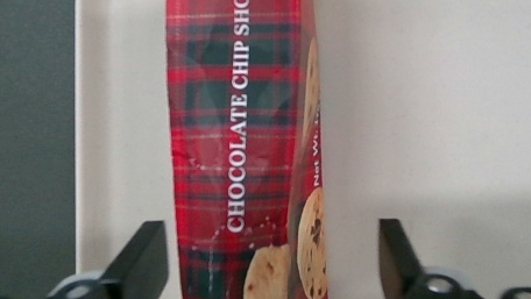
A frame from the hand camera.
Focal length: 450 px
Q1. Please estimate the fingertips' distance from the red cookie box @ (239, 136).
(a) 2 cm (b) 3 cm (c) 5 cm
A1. c

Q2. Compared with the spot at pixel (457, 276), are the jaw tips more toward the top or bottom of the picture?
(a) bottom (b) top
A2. b

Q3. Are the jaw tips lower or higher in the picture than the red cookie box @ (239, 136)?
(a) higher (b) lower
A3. b

